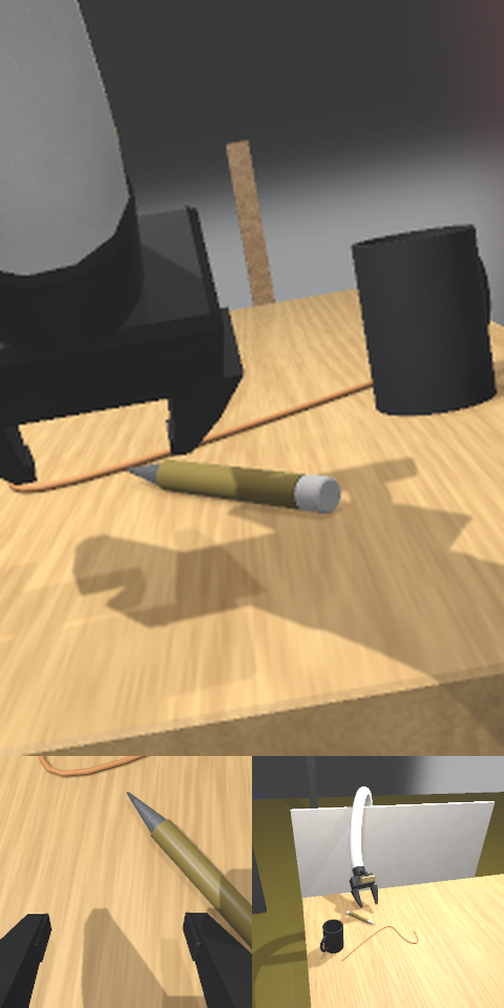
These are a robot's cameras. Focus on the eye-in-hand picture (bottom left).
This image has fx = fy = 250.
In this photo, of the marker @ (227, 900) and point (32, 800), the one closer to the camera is the marker @ (227, 900).
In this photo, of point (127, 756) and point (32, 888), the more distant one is point (127, 756).
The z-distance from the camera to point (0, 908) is 14.9 centimeters.
